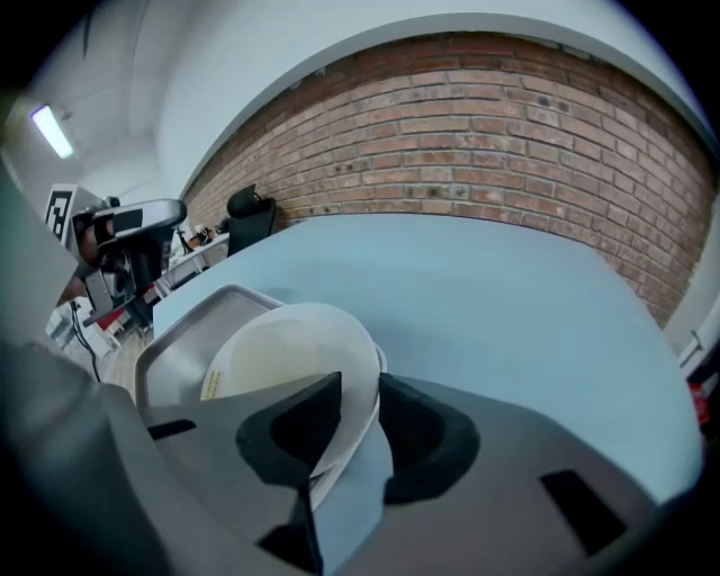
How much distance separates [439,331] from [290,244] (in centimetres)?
48.6

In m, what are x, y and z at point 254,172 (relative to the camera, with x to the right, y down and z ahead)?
(-0.684, -0.769, 0.868)

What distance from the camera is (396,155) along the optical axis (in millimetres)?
526

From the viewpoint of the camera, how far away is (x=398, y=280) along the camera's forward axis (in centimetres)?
26.8

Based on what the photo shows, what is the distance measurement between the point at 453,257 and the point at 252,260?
0.520 meters

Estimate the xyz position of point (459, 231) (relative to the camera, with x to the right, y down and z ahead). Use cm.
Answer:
(28.1, -17.0, 42.8)

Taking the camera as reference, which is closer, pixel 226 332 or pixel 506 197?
pixel 226 332

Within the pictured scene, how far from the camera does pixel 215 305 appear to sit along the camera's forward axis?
9.69 inches

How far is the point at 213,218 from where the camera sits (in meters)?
1.503

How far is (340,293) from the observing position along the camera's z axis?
261 mm

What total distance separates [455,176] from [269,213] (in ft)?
2.989

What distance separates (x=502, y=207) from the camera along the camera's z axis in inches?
17.66

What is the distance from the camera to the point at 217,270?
437mm

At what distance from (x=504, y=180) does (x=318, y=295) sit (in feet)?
2.182

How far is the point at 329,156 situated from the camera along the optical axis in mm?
635

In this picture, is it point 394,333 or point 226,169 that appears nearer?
point 394,333

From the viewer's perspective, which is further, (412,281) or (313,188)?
(313,188)

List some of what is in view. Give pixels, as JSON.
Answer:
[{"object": "white bowl", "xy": [281, 358]}]
